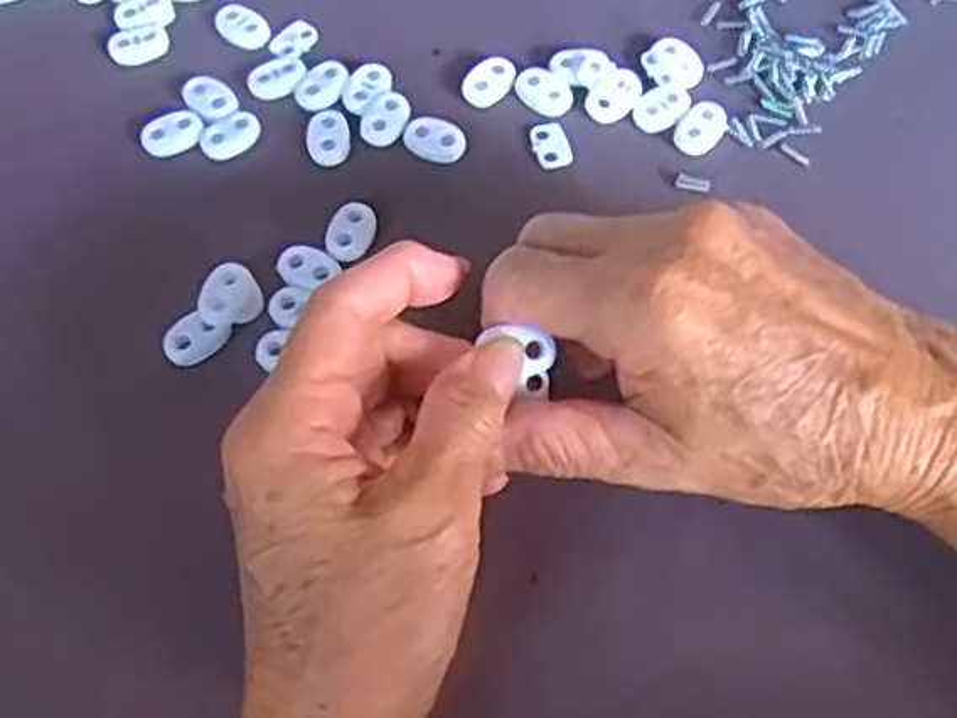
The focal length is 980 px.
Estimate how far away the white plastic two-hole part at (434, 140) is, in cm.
35.7
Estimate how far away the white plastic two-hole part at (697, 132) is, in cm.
35.8
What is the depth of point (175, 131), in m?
0.357
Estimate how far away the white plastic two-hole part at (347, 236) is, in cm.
34.1
